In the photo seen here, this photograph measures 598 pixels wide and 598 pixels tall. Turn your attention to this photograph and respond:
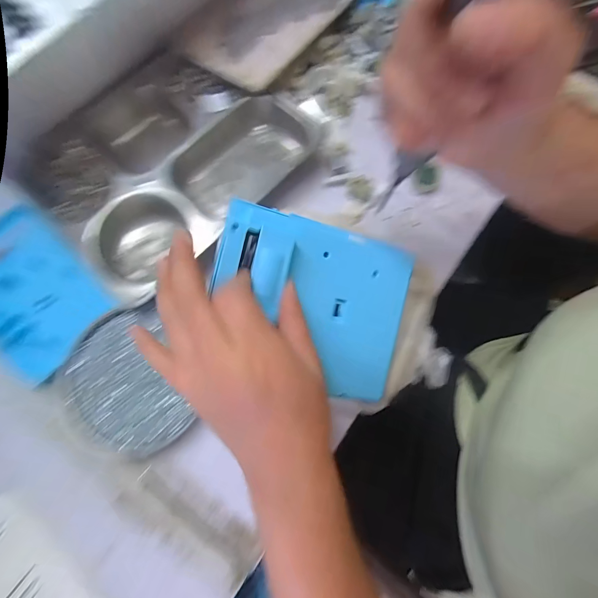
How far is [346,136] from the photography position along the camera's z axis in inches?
15.47

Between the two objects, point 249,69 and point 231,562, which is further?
point 249,69

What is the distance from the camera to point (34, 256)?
0.334 m

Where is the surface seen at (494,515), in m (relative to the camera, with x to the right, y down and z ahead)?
(0.134, 0.149, 0.222)

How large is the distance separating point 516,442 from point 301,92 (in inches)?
16.11

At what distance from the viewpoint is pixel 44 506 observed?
290mm

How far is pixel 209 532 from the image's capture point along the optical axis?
292mm

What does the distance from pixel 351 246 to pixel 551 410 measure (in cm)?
17.0

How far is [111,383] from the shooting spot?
0.311 meters

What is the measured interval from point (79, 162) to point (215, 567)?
411mm

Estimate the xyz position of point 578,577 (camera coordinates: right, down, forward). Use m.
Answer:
(0.139, 0.139, 0.161)

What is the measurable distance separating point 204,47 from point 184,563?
20.97 inches

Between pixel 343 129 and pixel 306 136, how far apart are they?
2.16 inches

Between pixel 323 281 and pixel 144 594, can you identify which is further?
pixel 144 594

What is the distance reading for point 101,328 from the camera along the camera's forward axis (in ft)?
1.044

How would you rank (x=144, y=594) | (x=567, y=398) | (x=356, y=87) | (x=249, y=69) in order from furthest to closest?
(x=356, y=87) → (x=249, y=69) → (x=144, y=594) → (x=567, y=398)

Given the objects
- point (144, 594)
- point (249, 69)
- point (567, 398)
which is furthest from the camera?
point (249, 69)

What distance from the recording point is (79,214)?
0.332 metres

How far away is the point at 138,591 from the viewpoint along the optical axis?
0.908 feet

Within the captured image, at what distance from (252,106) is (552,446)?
17.04 inches

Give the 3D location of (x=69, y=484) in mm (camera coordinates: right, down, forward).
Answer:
(-209, 169, 294)

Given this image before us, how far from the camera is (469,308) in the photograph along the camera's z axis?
519mm

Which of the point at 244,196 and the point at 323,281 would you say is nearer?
the point at 323,281
